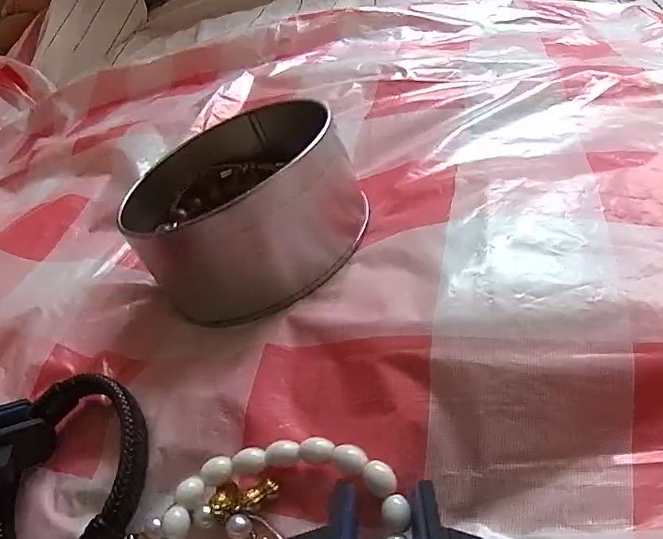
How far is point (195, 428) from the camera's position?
14.4 cm

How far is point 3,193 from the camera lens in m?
0.339

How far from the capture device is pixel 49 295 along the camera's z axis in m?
0.218

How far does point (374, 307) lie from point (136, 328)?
10.9cm

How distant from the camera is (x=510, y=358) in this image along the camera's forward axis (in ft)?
0.409

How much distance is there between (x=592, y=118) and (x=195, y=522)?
0.243 metres

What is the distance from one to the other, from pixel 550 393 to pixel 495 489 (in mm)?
30

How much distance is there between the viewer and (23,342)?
19.7 centimetres

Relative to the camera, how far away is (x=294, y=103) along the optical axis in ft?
0.724

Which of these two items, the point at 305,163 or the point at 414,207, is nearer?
the point at 305,163

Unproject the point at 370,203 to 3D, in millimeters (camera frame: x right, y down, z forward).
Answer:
(17, -29, 214)

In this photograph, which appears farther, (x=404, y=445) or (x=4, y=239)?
(x=4, y=239)

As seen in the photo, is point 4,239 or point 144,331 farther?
point 4,239

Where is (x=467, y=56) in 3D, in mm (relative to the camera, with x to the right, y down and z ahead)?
(91, -158, 323)

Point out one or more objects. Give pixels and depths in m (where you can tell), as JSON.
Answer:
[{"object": "red-and-white checked plastic sheet", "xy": [662, 289], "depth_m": 0.127}, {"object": "white oval-bead bracelet", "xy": [303, 453]}]

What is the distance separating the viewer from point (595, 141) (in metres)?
0.198

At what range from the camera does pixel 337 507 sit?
96 mm

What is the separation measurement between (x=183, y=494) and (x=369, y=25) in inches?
16.55
